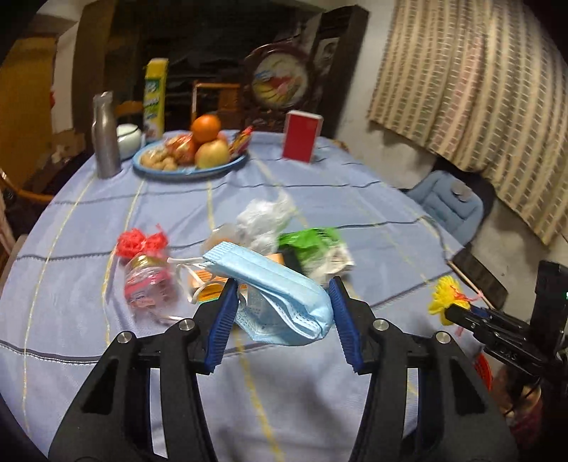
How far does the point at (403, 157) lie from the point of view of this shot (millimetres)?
Estimated at 1277 millimetres.

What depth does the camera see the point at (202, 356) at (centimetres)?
About 6 centimetres from the camera.

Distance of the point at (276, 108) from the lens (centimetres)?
Around 63 centimetres.

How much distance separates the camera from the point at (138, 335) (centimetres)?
It's 17 centimetres away.

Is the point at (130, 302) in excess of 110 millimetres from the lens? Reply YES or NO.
YES.

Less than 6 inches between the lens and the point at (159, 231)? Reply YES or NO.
NO.

